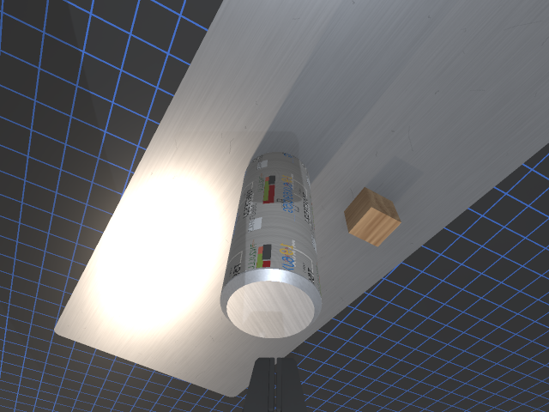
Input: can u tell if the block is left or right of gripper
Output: Right.
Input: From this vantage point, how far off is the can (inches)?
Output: 7.1 in.
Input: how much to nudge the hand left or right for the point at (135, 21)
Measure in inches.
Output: Left 3.7 in.
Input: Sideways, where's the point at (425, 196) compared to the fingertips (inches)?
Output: Right 4.8 in.
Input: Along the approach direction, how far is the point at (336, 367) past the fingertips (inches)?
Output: 6.7 in.
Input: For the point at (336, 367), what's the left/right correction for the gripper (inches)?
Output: Right 2.9 in.
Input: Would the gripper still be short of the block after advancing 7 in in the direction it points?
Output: Nope.
